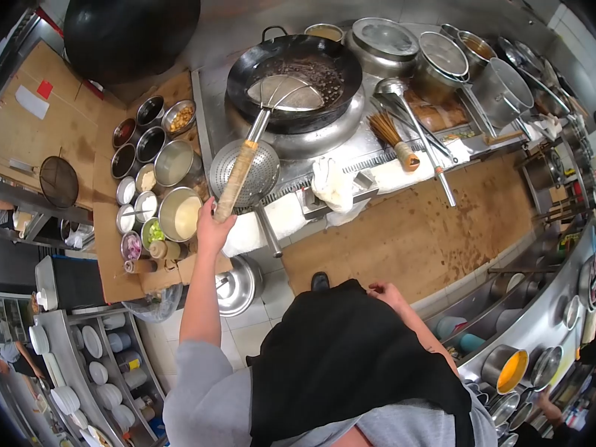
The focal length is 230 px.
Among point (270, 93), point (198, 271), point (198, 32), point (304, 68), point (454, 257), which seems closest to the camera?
point (198, 271)

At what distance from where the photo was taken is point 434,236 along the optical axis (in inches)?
53.40

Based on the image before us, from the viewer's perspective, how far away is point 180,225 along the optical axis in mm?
726

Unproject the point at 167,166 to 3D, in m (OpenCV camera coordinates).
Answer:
(-0.475, -0.208, 0.721)

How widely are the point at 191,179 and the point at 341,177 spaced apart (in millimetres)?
517

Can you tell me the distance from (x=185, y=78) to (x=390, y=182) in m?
1.052

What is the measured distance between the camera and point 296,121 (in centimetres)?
67.7

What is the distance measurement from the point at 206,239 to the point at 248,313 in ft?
3.485

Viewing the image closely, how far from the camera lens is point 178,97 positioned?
84.4 centimetres

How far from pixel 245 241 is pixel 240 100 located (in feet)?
1.482

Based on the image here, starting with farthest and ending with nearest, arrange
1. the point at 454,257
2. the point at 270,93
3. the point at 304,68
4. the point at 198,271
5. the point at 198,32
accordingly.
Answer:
the point at 454,257 → the point at 198,32 → the point at 304,68 → the point at 270,93 → the point at 198,271

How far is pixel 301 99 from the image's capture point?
1.913ft

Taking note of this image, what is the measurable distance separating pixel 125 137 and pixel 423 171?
1274mm

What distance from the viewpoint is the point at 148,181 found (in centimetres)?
74.1

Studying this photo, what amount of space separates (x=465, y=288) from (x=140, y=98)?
93.21 inches

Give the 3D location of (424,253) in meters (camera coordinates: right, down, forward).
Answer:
(0.818, 0.199, 1.318)

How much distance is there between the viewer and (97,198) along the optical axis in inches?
23.82

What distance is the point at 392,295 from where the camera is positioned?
555 millimetres

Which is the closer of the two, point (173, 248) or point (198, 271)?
point (198, 271)

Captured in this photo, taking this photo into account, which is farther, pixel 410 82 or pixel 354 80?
pixel 410 82

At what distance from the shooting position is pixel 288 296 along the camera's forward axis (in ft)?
4.451

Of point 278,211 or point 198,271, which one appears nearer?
point 198,271

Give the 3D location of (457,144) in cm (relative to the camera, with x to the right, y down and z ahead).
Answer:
(60.5, -29.7, 67.9)
